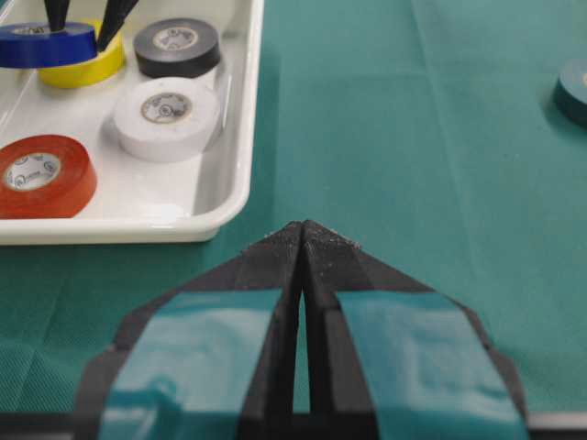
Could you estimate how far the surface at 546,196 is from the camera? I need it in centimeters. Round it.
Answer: about 35 centimeters
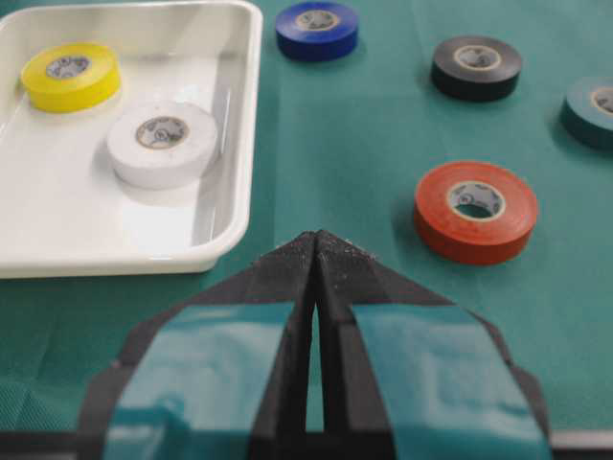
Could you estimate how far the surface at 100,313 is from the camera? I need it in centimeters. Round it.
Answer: about 36 centimeters
